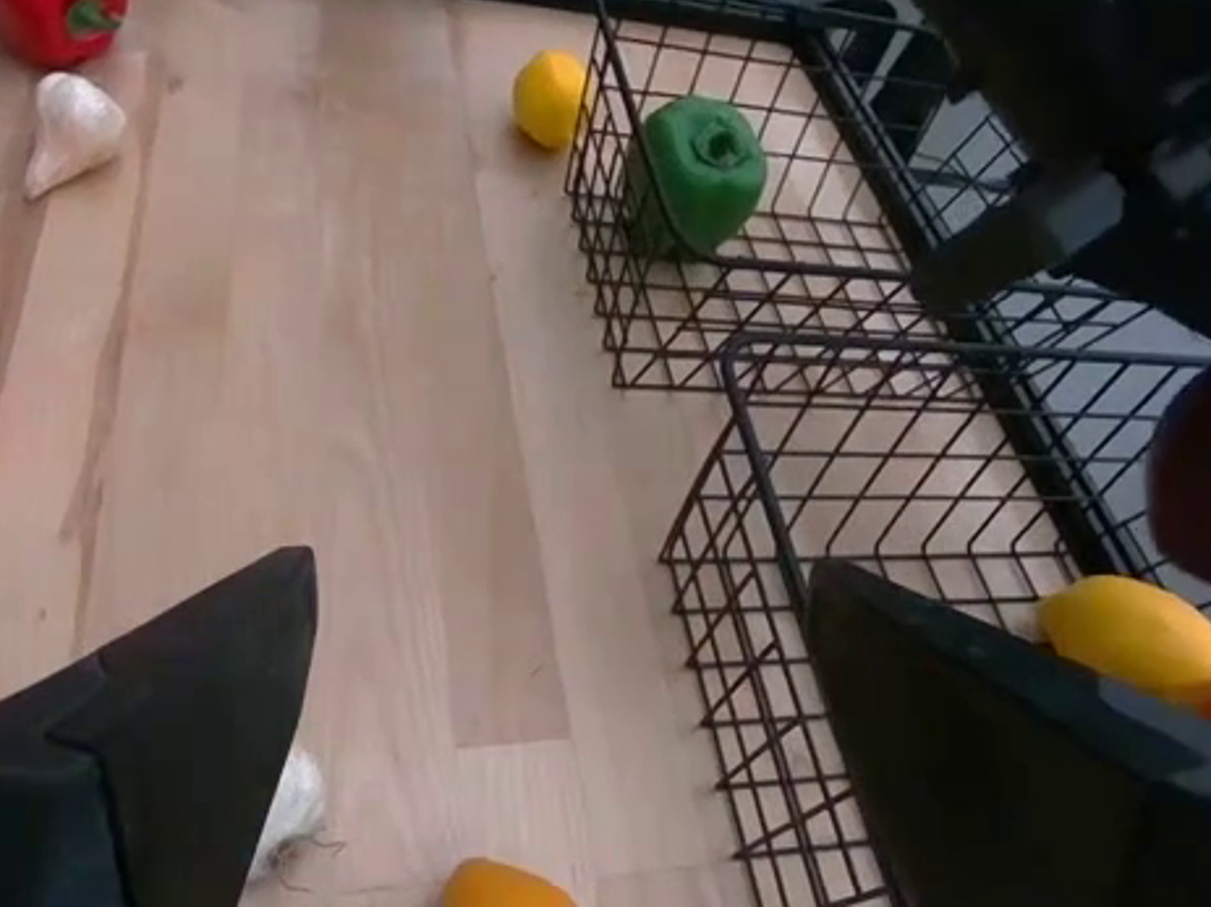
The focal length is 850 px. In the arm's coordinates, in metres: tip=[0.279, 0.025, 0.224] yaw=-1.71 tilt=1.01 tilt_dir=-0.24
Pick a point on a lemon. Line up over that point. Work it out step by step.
Lemon: pixel (1139, 631)
Going straight down, the gripper lands at: (418, 895)
Offset right in the image ≈ 0.312 m
Offset up in the image ≈ 0.107 m
Image right, in the arm's axes = (cos(yaw), sin(yaw)) = (cos(-1.71), sin(-1.71)) = (-0.139, -0.990)
Image up, in the arm's axes = (-sin(yaw), cos(yaw)) = (0.990, -0.139)
Move = offset right × image right + offset up × image up = 0.312 × (-0.139, -0.990) + 0.107 × (0.990, -0.139) = (0.063, -0.324) m
Target = tip + move = (0.279, 0.025) + (0.063, -0.324) = (0.342, -0.299) m
Length of the move = √(0.063² + (-0.324)²) = 0.330 m
Already lined up (within 0.02 m)? 0.330 ≥ 0.02, so no
